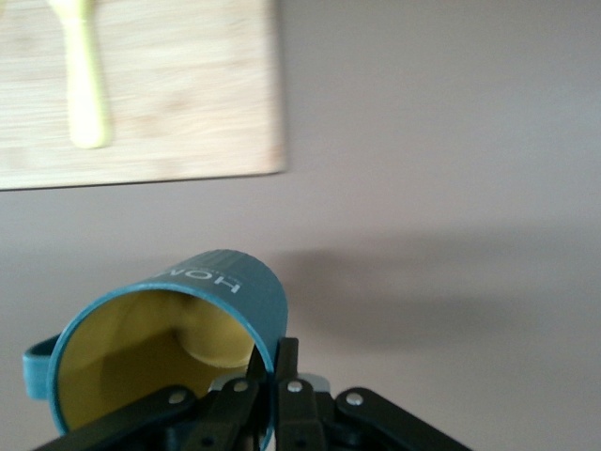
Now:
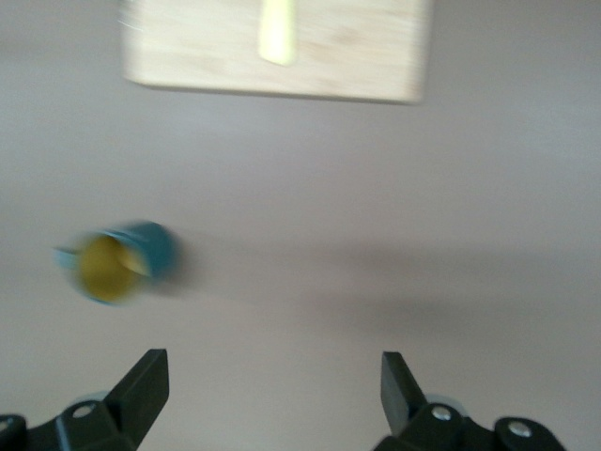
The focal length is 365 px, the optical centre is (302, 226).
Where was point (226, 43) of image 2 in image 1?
[24, 129]
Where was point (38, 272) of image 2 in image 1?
out of view
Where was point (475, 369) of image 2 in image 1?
out of view
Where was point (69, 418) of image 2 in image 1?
on the gripper
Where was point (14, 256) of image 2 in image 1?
out of view
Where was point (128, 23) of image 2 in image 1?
out of view
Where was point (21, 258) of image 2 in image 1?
out of view
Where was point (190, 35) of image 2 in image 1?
out of view
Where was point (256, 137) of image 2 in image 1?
[86, 244]
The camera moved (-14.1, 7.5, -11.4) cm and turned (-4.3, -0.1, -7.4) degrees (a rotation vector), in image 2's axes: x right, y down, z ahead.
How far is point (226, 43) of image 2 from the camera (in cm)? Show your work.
In image 1: (24, 129)
Lens distortion: small
Corrected for the turn = (24, 129) rotated by (4.3, 0.1, 7.4) degrees = (34, 63)
Disparity in x = 34 - 226 = -192 px
Pixels from centre = 34 - 302 = -268 px
Depth = (focal length * move right - pixels from centre * move ahead) / disparity = (365 * (-14.1) - (-268) * (-11.4)) / (-192) = (-5146.5 - 3055.2) / (-192) = -8201.7 / (-192) = 42.7 cm
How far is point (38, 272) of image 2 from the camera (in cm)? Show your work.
In image 1: out of view, so can't triangulate
Depth by eye ~ 49.3 cm
